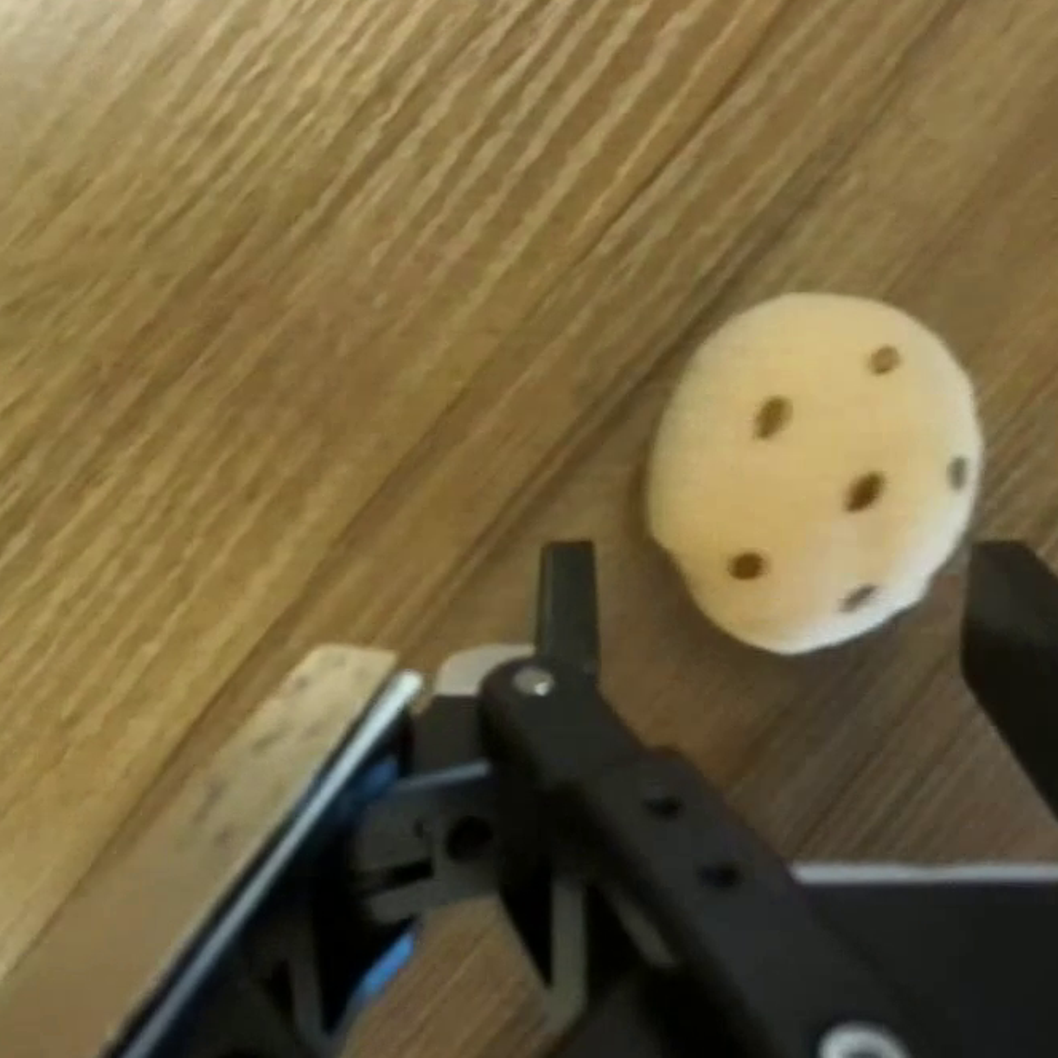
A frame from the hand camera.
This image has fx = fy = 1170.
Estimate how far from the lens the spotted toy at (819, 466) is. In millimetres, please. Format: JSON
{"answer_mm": 168}
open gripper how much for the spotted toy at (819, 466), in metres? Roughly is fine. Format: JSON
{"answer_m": 0.05}
